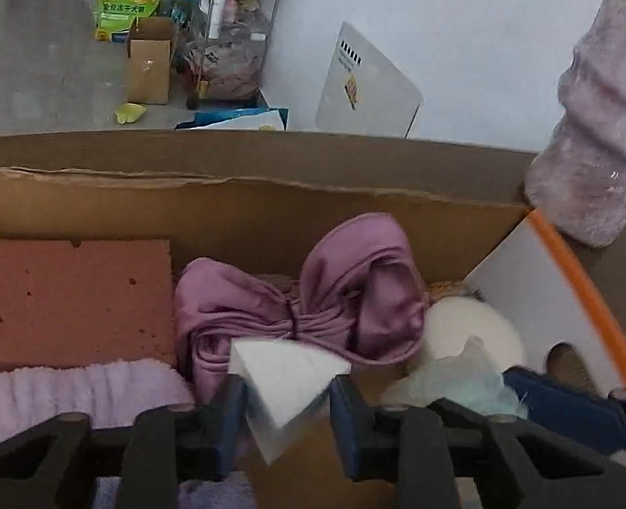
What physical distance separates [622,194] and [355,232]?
298 mm

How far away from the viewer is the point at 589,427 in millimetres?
137

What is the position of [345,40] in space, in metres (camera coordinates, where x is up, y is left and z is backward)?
(0.563, -0.089, -1.217)

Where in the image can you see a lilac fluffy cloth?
(61, 397)

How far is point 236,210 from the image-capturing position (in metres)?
0.227

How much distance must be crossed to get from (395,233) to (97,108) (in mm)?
1844

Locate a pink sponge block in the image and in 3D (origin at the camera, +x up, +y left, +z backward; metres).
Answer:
(65, 305), at (-0.021, 0.104, -0.190)

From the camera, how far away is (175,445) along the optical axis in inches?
3.29

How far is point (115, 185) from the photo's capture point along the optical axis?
8.20 inches

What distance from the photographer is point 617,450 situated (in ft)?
0.422

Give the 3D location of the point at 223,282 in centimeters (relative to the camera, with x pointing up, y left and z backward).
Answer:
(-1.1, 3.6, -19.6)

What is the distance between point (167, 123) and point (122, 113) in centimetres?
17.7

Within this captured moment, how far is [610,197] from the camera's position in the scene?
36.9cm

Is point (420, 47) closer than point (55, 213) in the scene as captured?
No

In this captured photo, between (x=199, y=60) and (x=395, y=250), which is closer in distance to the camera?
(x=395, y=250)

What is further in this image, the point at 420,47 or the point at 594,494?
the point at 420,47

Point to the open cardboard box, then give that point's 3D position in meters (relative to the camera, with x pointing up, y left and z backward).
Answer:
(227, 199), at (0.025, 0.039, -0.223)

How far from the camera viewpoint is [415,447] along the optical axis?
0.278 feet

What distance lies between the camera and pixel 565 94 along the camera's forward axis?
0.362 metres

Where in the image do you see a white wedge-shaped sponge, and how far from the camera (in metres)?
(287, 391), 0.141 metres

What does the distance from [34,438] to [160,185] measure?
150mm
